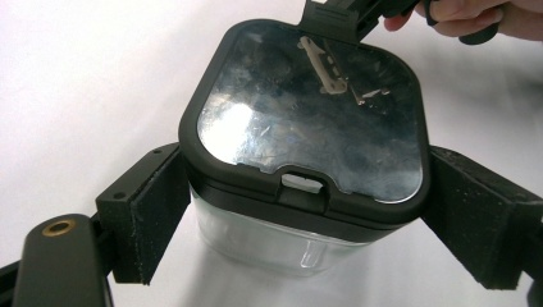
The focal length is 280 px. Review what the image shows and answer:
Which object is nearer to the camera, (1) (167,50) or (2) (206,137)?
(2) (206,137)

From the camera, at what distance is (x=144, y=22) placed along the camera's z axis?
0.237 meters

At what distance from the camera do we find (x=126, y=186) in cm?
7.3

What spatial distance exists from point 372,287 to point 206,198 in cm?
11.3

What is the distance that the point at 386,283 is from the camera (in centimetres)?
14.5

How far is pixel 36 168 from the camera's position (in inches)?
6.02

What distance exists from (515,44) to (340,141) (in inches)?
13.91

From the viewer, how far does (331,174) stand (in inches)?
3.14

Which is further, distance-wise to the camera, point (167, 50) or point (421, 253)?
point (167, 50)

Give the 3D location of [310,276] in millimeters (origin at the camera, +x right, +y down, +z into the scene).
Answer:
(20, 63, 142)

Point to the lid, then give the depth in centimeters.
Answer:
(307, 108), 9.2 centimeters

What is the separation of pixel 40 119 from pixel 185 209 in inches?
5.48

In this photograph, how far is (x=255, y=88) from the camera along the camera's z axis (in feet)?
0.269

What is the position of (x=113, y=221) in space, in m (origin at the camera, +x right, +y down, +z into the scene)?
(-0.038, 0.017, 0.067)

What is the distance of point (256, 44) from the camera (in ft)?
0.296

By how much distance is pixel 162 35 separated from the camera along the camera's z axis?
231 mm

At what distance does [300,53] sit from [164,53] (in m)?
0.165

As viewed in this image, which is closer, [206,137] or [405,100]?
[206,137]
